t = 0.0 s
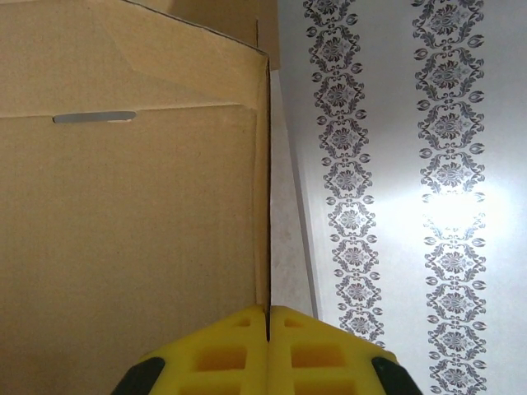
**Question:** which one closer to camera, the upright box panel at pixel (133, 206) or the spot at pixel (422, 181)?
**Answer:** the upright box panel at pixel (133, 206)

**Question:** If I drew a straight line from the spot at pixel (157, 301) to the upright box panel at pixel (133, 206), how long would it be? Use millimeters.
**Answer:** 43 mm

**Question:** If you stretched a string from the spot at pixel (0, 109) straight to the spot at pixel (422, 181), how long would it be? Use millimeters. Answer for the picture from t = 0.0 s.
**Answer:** 427 mm

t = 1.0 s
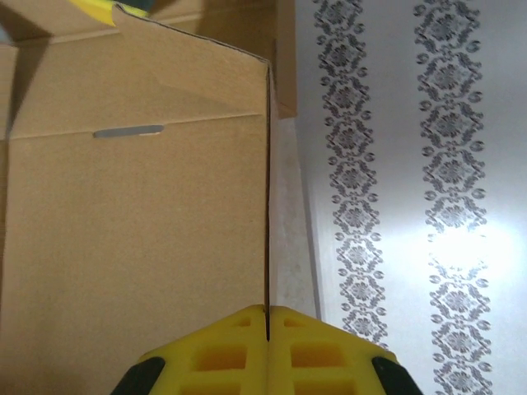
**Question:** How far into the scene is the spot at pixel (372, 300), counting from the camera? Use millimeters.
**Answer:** 503 mm

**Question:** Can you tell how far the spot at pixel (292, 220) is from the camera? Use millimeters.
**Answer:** 471 mm

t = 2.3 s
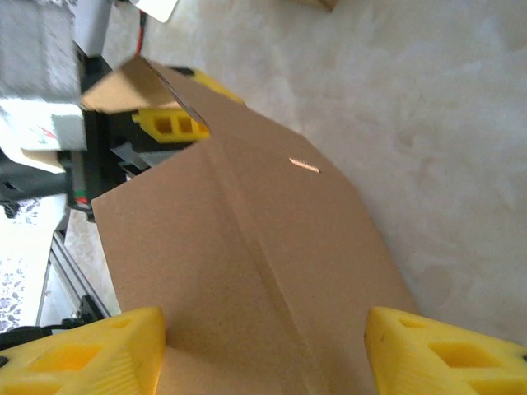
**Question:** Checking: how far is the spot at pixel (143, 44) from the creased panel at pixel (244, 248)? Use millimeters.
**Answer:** 489 mm

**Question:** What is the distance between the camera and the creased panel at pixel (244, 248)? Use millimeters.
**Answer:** 84 mm

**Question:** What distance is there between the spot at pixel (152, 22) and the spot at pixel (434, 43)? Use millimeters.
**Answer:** 395 mm

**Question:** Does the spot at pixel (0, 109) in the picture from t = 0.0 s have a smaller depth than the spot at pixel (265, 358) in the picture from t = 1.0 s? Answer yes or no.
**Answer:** no

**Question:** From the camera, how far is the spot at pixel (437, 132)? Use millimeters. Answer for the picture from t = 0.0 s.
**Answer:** 397 mm

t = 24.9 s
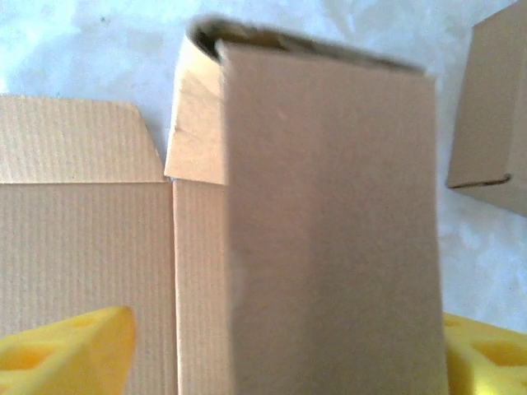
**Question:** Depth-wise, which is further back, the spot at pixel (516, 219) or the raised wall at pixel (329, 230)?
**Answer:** the spot at pixel (516, 219)

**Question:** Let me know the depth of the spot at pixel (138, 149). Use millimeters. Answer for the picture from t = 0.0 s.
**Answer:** 144 mm

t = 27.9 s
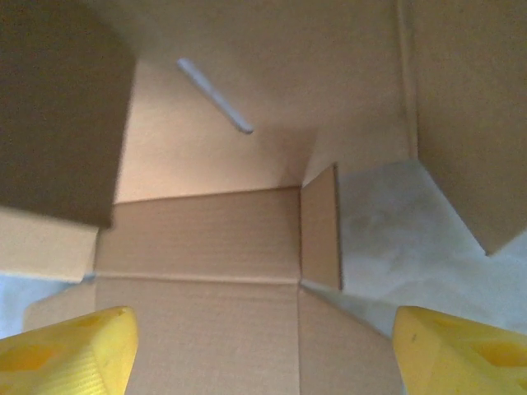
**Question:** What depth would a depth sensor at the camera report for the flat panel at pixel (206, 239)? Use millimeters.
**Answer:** 185 mm

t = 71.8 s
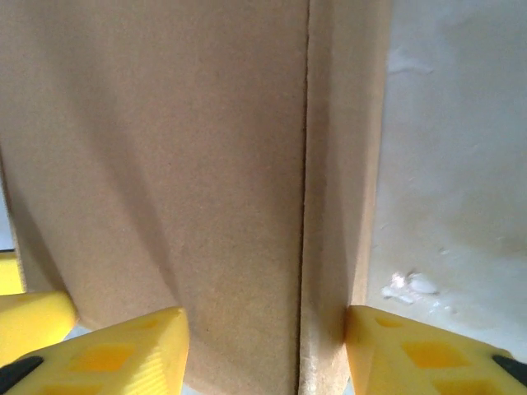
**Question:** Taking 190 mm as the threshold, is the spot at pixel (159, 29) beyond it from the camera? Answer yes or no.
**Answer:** no

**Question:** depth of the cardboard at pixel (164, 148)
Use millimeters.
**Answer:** 100 mm

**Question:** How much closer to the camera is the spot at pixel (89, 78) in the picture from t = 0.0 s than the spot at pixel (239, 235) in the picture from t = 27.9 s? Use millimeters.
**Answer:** 34 mm

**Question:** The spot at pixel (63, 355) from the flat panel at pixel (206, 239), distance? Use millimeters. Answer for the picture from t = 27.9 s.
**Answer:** 121 mm

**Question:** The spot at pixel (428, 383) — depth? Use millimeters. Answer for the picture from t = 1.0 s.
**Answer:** 479 mm

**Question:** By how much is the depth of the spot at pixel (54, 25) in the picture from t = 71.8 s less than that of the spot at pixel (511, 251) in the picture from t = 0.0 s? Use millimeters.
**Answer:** 274 mm

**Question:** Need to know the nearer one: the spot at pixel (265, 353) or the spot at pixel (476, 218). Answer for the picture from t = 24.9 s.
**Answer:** the spot at pixel (265, 353)

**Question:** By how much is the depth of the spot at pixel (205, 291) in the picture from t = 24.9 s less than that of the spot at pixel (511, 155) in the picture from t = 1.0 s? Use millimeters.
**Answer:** 177 mm

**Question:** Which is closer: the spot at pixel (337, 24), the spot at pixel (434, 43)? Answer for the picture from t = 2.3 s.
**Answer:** the spot at pixel (434, 43)

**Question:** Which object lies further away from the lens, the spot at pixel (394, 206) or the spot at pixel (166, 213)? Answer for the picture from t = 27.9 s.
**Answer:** the spot at pixel (166, 213)

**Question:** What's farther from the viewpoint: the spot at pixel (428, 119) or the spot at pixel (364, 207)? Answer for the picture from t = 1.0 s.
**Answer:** the spot at pixel (364, 207)

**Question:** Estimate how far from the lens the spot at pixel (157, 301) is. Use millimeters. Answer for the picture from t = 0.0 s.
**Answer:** 137 mm

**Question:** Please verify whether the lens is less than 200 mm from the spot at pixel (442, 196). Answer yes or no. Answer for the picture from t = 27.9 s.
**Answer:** yes

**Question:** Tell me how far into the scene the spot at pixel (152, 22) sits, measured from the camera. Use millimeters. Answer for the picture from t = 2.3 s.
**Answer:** 458 mm

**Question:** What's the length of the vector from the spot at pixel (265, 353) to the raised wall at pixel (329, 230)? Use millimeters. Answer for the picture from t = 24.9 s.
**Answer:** 23 mm

